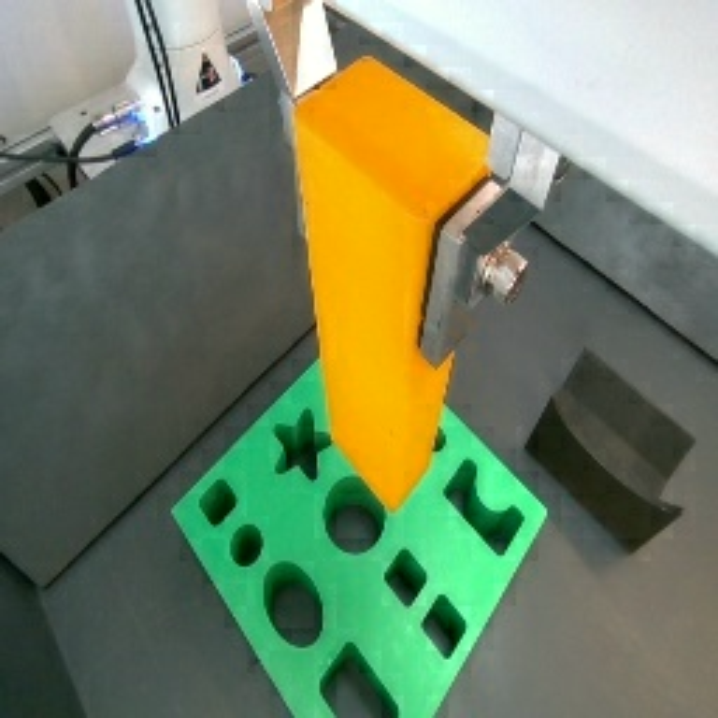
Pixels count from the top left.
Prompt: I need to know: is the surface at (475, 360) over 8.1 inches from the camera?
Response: yes

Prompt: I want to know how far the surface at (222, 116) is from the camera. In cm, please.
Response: 44.3 centimetres

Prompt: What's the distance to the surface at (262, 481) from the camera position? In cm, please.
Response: 38.3 centimetres

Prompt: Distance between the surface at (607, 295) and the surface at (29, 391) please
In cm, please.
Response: 63.2 centimetres

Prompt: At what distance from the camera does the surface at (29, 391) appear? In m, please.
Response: 0.369 metres

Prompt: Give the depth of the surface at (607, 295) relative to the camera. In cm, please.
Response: 55.4 centimetres

